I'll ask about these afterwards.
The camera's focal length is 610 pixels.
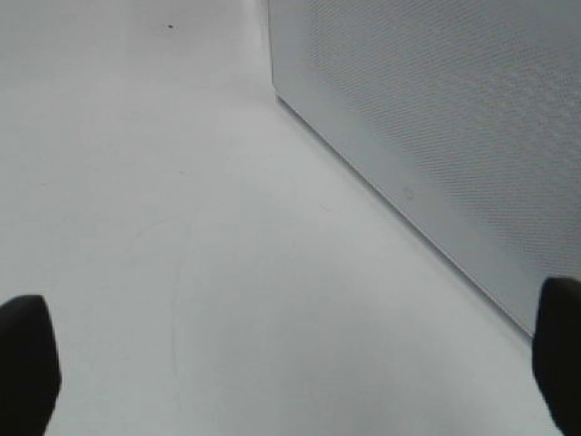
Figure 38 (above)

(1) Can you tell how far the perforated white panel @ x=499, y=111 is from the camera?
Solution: I'd estimate 12.3in.
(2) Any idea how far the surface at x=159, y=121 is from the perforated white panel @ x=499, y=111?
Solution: Just about 12.6in.
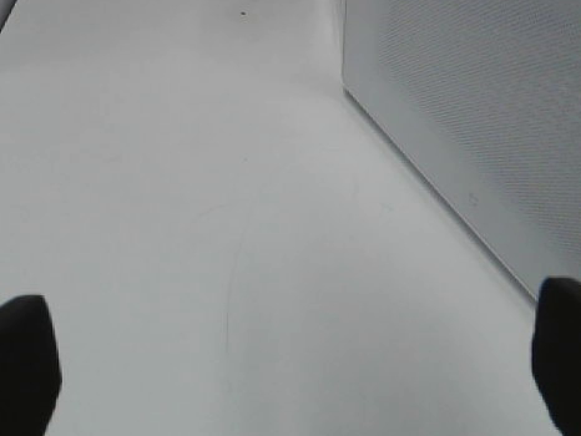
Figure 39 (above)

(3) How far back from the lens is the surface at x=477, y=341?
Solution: Depth: 15.2in.
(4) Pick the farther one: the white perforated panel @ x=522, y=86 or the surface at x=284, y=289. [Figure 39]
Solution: The surface at x=284, y=289 is the farther one.
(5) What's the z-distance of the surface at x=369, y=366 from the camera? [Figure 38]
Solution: The camera is 15.3in from the surface at x=369, y=366.
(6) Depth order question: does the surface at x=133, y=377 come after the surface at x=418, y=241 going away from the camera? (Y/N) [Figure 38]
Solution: N.
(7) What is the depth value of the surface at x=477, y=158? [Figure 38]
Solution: That's 13.7in.
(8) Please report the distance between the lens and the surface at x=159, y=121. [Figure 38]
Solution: Close to 21.2in.
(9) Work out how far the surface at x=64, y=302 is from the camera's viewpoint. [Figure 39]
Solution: Roughly 16.3in from the viewpoint.
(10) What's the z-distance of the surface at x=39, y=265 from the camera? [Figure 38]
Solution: Estimated at 17.6in.
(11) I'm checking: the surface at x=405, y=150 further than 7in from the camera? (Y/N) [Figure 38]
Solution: Y.
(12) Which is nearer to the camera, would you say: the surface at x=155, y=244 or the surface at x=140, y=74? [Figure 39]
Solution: The surface at x=155, y=244, by the look of it.
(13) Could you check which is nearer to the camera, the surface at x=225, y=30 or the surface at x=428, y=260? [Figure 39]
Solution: Should be the surface at x=428, y=260.
